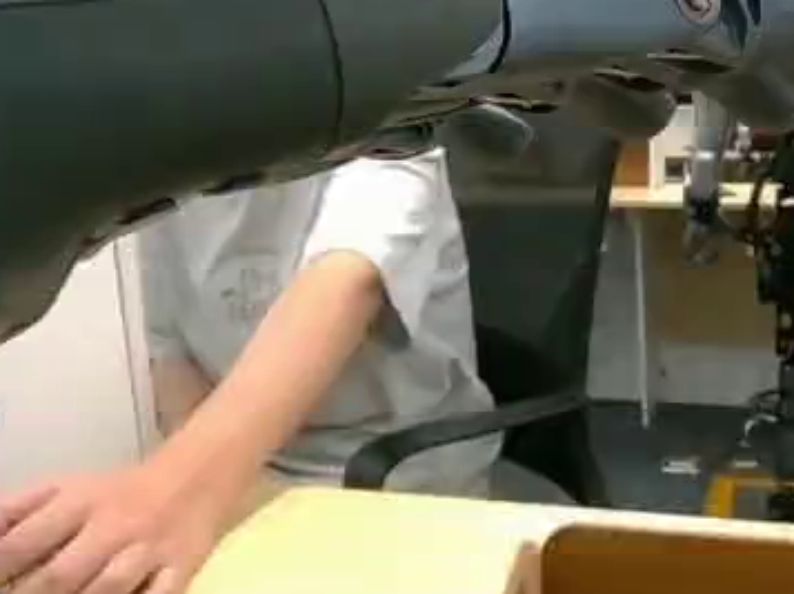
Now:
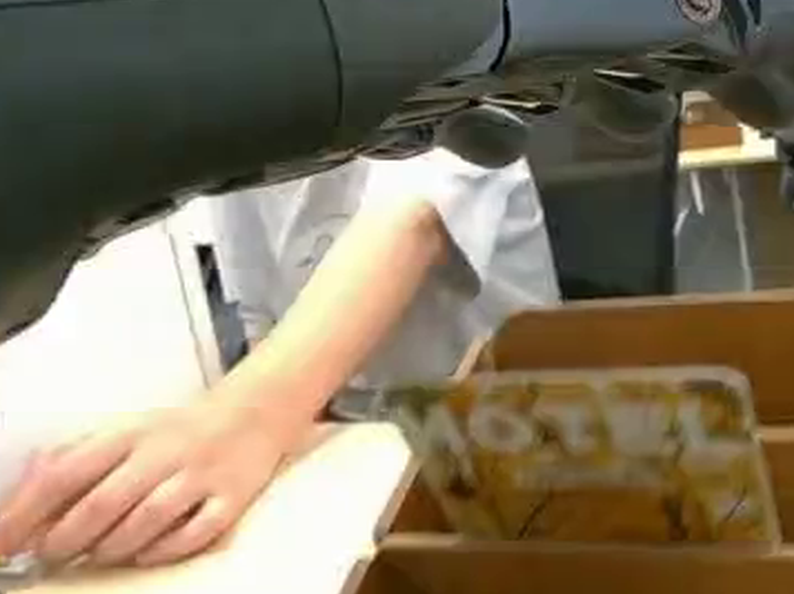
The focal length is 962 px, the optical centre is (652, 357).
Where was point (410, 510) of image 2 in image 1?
out of view
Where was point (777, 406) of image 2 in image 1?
out of view
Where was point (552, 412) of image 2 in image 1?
out of view
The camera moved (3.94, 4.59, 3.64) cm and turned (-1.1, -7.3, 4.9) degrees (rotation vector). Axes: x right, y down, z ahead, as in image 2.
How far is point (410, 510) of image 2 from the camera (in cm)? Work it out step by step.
Same point in image 1: out of view, so can't triangulate
Depth by eye ~ 16.9 cm
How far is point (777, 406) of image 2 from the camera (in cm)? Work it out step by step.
Same point in image 1: out of view, so can't triangulate
Depth by eye ~ 18.4 cm
